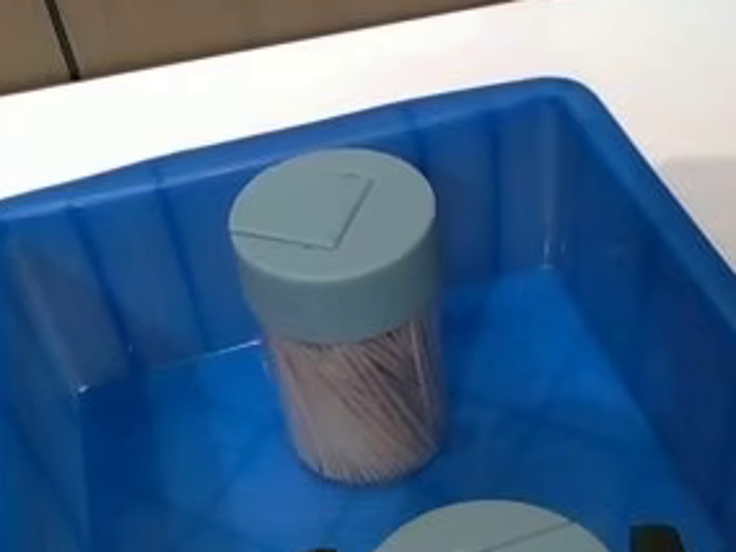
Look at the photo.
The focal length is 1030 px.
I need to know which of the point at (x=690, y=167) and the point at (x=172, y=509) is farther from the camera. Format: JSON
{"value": "point at (x=690, y=167)"}
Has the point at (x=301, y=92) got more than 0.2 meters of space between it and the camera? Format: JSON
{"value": true}
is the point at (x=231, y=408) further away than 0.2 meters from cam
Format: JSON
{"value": true}
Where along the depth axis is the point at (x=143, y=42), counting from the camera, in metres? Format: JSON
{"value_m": 0.456}
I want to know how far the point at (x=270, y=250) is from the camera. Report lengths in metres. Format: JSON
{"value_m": 0.226}
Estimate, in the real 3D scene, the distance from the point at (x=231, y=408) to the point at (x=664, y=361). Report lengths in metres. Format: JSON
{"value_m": 0.123}
